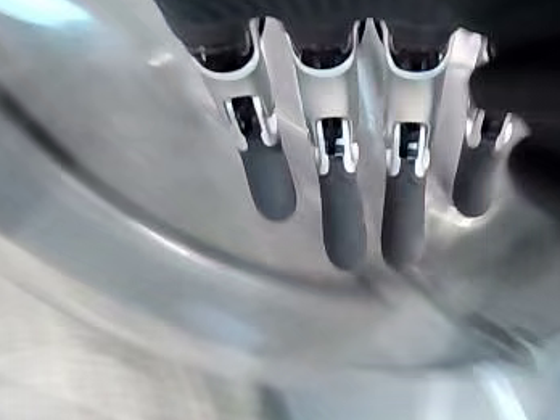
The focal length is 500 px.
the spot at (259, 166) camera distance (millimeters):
184
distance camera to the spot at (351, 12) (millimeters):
85
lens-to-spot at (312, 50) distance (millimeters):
126
